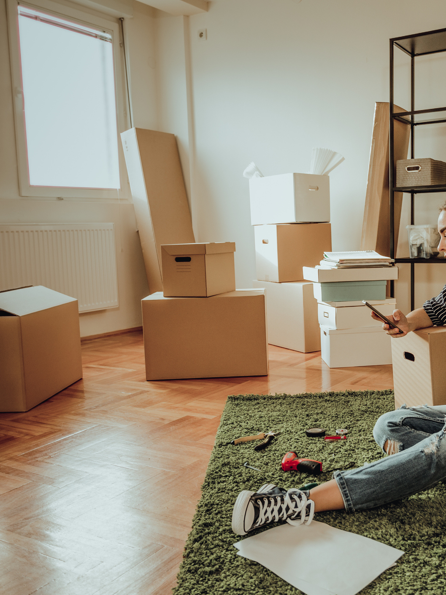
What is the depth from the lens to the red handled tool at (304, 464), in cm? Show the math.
Edge pixels: (281, 460), (322, 465)
True size across the line of sight ≈ 11.5 cm
Apparent size = √((322 - 281)² + (465 - 460)²) = 41 px
Focal length ≈ 580 px
Distance = focal length · true size / apparent size = 580 · 11.5 / 41 = 162.7 cm
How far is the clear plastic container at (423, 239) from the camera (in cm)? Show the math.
Edge pixels: (408, 240), (439, 240)
True size across the line of sight ≈ 18.1 cm
Apparent size = 439 - 408 = 31 px
Distance = focal length · true size / apparent size = 580 · 18.1 / 31 = 338.6 cm
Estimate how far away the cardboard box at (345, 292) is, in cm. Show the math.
Edge pixels: (313, 292), (385, 290)
True size across the line of sight ≈ 37.9 cm
Apparent size = √((385 - 313)² + (292 - 290)²) = 72 px
Distance = focal length · true size / apparent size = 580 · 37.9 / 72 = 305.3 cm
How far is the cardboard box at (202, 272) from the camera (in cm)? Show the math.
Edge pixels: (161, 269), (234, 269)
True size across the line of sight ≈ 34.4 cm
Apparent size = 234 - 161 = 73 px
Distance = focal length · true size / apparent size = 580 · 34.4 / 73 = 273.3 cm
